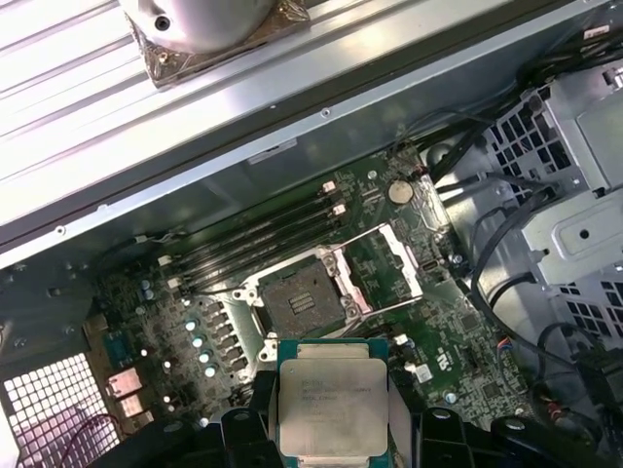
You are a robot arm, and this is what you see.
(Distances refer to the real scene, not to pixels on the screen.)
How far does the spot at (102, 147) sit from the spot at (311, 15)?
~0.234 m
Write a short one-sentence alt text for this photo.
A black gripper holds a processor chip above a green motherboard inside an open metal computer case.
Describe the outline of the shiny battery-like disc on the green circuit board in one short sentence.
It is round, like a coin.
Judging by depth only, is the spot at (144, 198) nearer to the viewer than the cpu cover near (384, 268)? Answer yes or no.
Yes.
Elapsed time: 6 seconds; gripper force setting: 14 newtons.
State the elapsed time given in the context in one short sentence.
The elapsed time is 6 seconds.
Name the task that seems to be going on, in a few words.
Installing or removing a computer processor
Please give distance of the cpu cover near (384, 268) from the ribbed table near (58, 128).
0.329 m
